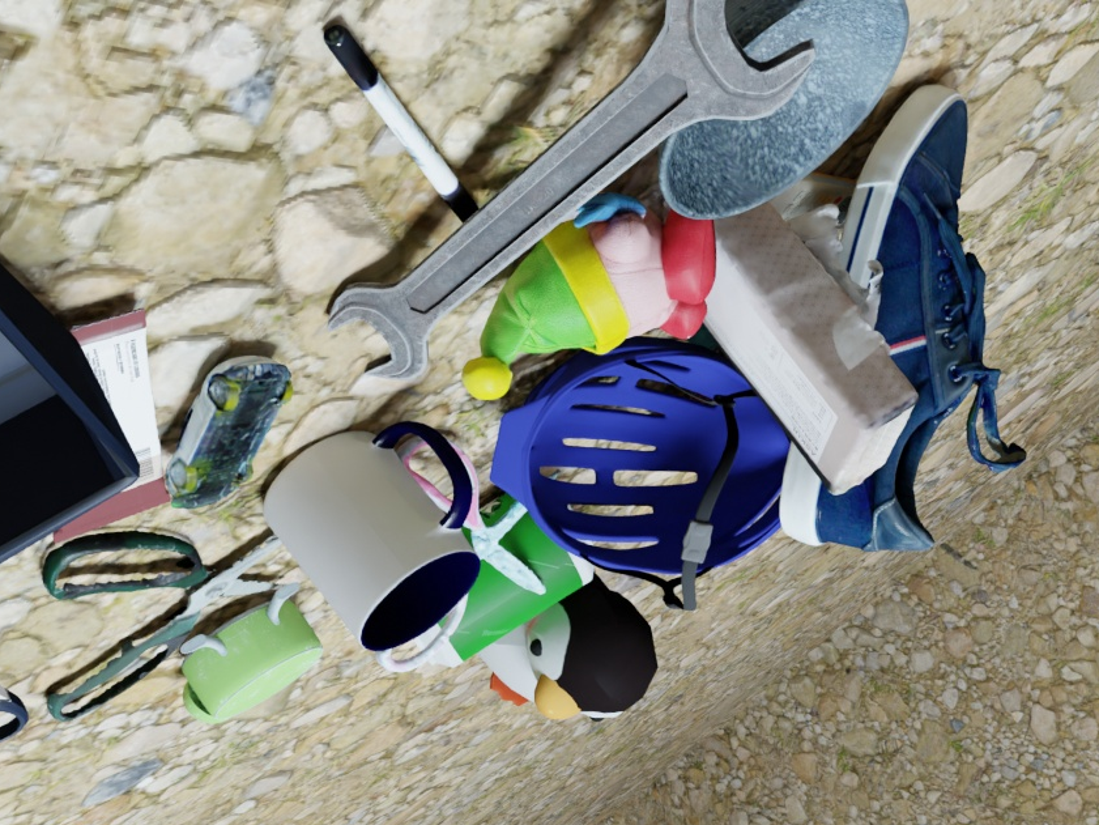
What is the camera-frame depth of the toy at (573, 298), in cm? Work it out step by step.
Edges: (464, 366), (712, 286)
Physical span parallel to the image plane ≈ 13.2 cm
Span in pixels = √((712 − 464)² + (366 − 286)²) = 261 px
Focal length ≈ 1200 px
Distance from the camera = focal length × physical span / span in pixels = 1200 × 13.2 / 261 = 60.7 cm
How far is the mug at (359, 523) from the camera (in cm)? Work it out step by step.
Edges: (304, 448), (438, 623)
Physical span parallel to the image plane ≈ 12.2 cm
Span in pixels = √((438 − 304)² + (623 − 448)²) = 220 px
Distance from the camera = focal length × physical span / span in pixels = 1200 × 12.2 / 220 = 66.5 cm
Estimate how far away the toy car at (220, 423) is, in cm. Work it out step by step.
Edges: (263, 357), (185, 509)
Physical span parallel to the image plane ≈ 8.0 cm
Span in pixels = √((263 − 185)² + (509 − 357)²) = 171 px
Distance from the camera = focal length × physical span / span in pixels = 1200 × 8.0 / 171 = 56.1 cm
